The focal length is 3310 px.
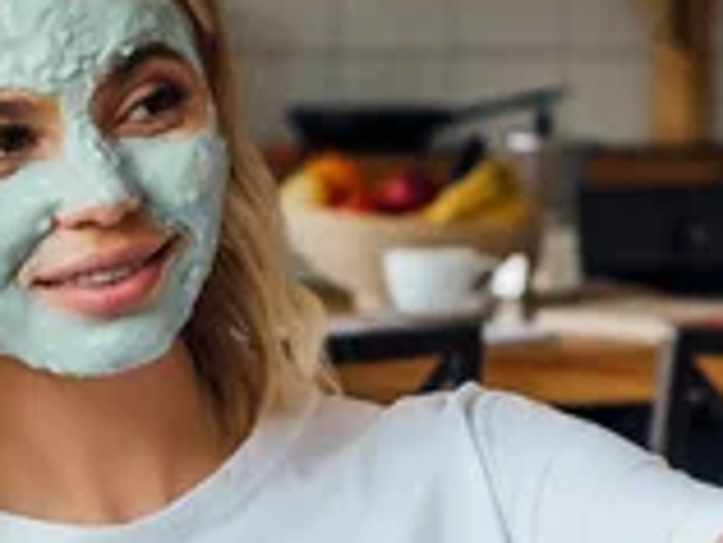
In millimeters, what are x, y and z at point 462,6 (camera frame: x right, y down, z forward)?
(166, -436, 5469)

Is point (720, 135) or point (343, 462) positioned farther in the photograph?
point (720, 135)

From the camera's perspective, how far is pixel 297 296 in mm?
1694

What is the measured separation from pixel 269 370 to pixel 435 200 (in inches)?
59.8

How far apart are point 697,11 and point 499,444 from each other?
13.0ft

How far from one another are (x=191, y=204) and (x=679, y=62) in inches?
157

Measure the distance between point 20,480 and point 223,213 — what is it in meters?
0.17

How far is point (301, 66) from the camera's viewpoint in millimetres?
5333

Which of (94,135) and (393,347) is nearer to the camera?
(94,135)

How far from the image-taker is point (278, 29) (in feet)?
17.4

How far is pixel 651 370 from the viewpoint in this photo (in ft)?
8.91

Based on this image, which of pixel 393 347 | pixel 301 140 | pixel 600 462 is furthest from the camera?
pixel 301 140

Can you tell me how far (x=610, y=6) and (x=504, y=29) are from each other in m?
0.19

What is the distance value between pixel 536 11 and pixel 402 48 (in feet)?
0.81

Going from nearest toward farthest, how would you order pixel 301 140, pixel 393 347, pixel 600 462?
pixel 600 462
pixel 393 347
pixel 301 140

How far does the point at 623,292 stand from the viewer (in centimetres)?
344

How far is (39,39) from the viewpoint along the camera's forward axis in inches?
61.4

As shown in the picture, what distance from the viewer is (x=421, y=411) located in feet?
5.46

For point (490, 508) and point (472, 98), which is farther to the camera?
point (472, 98)

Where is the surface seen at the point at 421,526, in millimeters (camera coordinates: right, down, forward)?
(29, 124, 1615)

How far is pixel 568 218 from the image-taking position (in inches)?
165

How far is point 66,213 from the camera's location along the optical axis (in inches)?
61.4

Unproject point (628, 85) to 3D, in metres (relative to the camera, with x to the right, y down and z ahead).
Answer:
(0.44, -0.31, 5.58)
